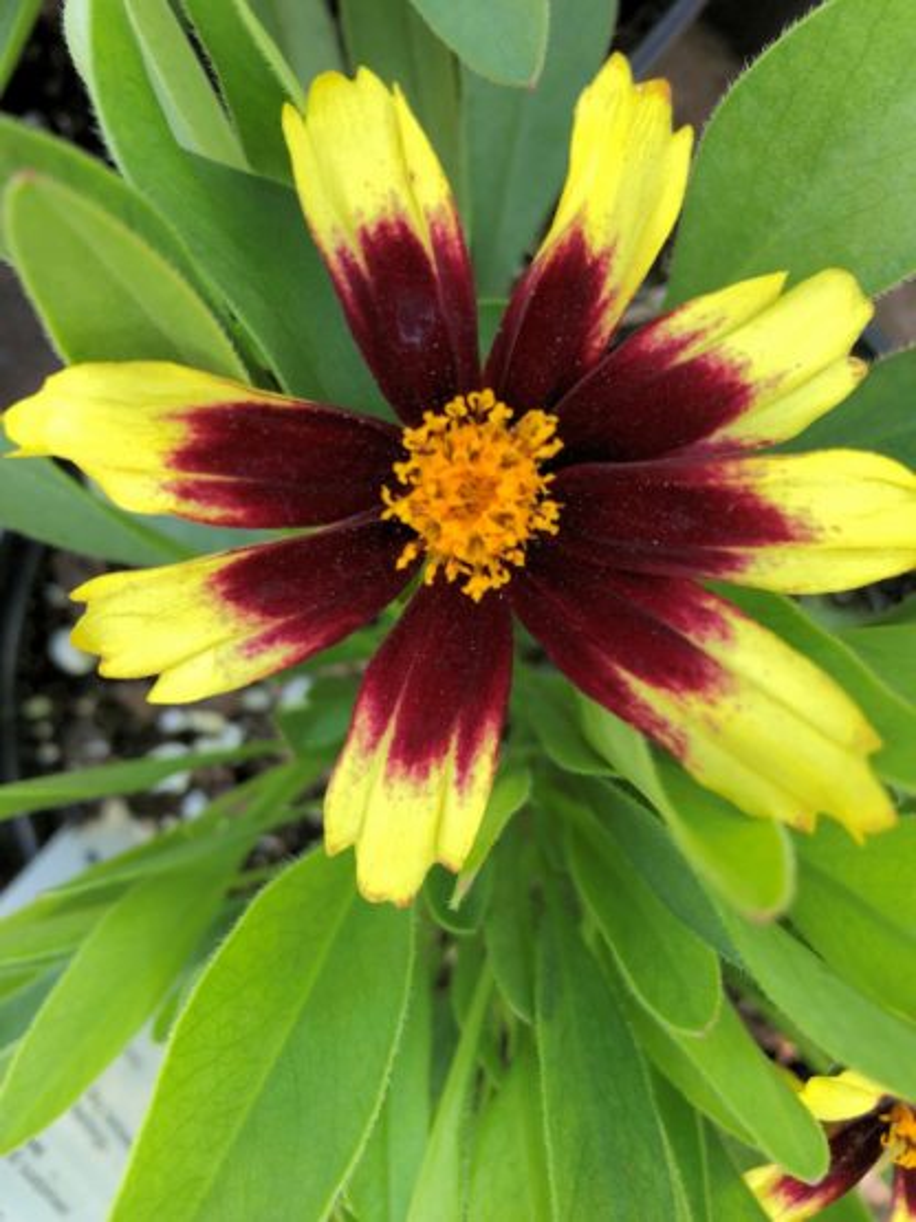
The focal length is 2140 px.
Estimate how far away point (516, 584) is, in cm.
12.8
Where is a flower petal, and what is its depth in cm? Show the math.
Position in the image: (707, 688)
Edges: (527, 569), (892, 815)
Span in pixels = sqrt((892 - 527)^2 + (815 - 569)^2) = 440 px
True span ≈ 2.4 cm
Distance = focal length * true span / span in pixels = 2140 * 2.4 / 440 = 11.7 cm
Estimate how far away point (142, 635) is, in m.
0.11
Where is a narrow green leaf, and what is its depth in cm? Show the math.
Position in the image: (452, 1124)
Edges: (430, 1218), (485, 969)
Span in pixels = sqrt((485 - 430)^2 + (1218 - 969)^2) = 255 px
True span ≈ 1.6 cm
Distance = focal length * true span / span in pixels = 2140 * 1.6 / 255 = 13.4 cm
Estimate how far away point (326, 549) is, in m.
0.12
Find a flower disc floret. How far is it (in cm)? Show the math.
Position in the image: (474, 489)
Edges: (450, 580), (498, 401)
Span in pixels = sqrt((498 - 450)^2 + (580 - 401)^2) = 185 px
True span ≈ 1.1 cm
Distance = focal length * true span / span in pixels = 2140 * 1.1 / 185 = 12.7 cm
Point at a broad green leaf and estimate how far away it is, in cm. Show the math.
Position in the image: (646, 936)
Edges: (571, 831), (707, 1027)
Span in pixels = sqrt((707 - 571)^2 + (1027 - 831)^2) = 239 px
True span ≈ 1.5 cm
Distance = focal length * true span / span in pixels = 2140 * 1.5 / 239 = 13.4 cm
